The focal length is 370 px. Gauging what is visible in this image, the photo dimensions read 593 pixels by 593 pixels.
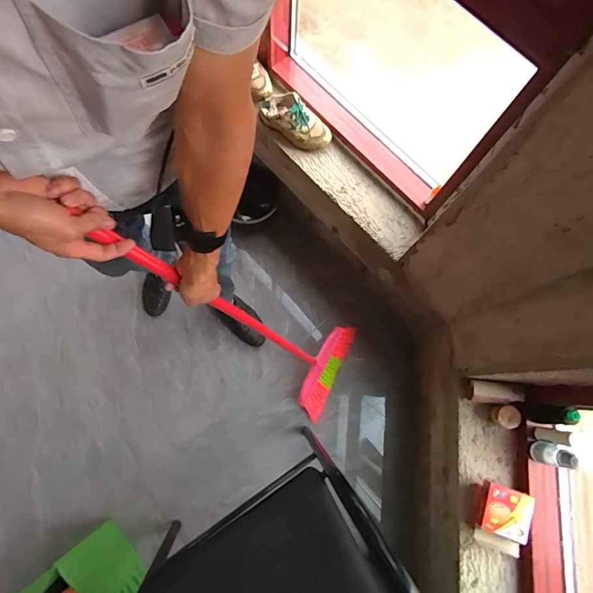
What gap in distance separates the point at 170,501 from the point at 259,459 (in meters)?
0.317

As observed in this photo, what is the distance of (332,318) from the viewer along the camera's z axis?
139.4 cm

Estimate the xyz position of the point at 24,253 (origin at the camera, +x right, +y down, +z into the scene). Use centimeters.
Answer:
(-99.8, -15.7, 135.9)

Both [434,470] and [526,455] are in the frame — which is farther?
[434,470]

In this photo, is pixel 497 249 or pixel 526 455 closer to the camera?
pixel 497 249

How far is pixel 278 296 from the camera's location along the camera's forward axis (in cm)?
141.2

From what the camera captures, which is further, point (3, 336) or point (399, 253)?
point (3, 336)

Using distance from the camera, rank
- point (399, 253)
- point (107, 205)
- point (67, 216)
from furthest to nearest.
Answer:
1. point (399, 253)
2. point (107, 205)
3. point (67, 216)

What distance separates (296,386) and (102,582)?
74.2 centimetres

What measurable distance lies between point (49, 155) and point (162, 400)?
1.142m

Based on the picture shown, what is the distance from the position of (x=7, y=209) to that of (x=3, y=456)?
131.6 cm

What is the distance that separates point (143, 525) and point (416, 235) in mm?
1286

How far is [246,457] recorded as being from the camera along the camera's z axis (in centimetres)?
126.9

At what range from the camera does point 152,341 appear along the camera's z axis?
1.342 metres

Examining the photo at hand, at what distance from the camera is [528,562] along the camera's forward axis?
0.886 meters

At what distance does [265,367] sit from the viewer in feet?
4.366

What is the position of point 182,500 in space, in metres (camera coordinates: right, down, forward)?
(-0.378, 0.675, 1.225)

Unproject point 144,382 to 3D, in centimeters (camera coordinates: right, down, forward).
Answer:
(-53.9, 30.4, 131.3)

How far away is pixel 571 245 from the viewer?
23.59 inches

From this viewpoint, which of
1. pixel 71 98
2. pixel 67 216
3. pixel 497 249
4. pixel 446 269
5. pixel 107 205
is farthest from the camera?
pixel 446 269

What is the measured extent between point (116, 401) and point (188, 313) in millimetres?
387

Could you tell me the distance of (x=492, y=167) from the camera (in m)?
0.659

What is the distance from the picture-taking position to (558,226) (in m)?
0.600
